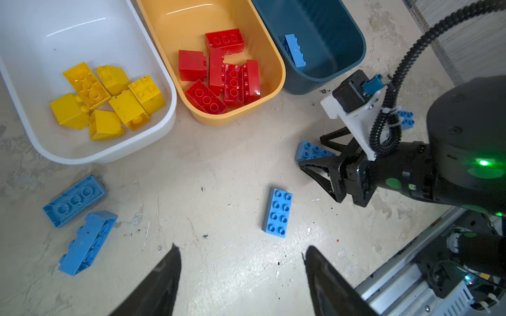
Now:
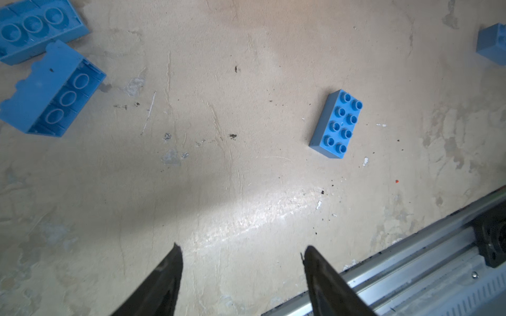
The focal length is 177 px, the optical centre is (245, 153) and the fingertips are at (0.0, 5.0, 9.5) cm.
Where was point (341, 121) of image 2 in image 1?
[279, 211]
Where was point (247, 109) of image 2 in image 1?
[213, 214]
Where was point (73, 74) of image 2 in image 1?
[100, 228]
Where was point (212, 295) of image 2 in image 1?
out of view
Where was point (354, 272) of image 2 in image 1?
out of view
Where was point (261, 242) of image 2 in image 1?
[236, 314]
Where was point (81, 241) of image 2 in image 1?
out of view
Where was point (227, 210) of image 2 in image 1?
[207, 294]
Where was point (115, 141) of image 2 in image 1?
[125, 260]
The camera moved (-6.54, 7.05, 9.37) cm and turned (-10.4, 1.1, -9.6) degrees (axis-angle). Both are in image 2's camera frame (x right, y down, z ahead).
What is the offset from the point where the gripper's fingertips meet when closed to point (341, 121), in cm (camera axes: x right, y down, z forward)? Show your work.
Match in image 1: (279, 211)
Lens distortion: small
Without the rotation = (279, 211) rotated by (10.4, -1.1, 9.6) degrees = (267, 181)
Parallax in x = 267 - 341 = -74 px
Pixels from centre = 267 - 245 = 22 px
Depth = (focal length * move right - pixels from centre * move ahead) / parallax = (177 * (-6.54) - 22 * 9.37) / (-74) = (-1157.58 - 206.14) / (-74) = -1363.72 / (-74) = 18.4 cm
Right of the camera: about 10.0 cm
Down from the camera: about -3.1 cm
From the fingertips = (right, down, depth) - fingertips = (10.0, -3.1, 18.4) - (0.0, 5.0, 9.5) = (10.0, -8.1, 8.9) cm
Between the fingers? no
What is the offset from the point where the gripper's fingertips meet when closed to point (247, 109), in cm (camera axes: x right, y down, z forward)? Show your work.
Match in image 1: (213, 214)
Lens distortion: small, but non-square pixels can throw off triangulation
Estimated depth: about 18.4 cm
Right of the camera: about 0.3 cm
Down from the camera: about -4.3 cm
From the fingertips = (right, down, depth) - fingertips = (0.3, -4.3, 18.4) - (0.0, 5.0, 9.5) = (0.3, -9.3, 8.9) cm
Between the fingers? no
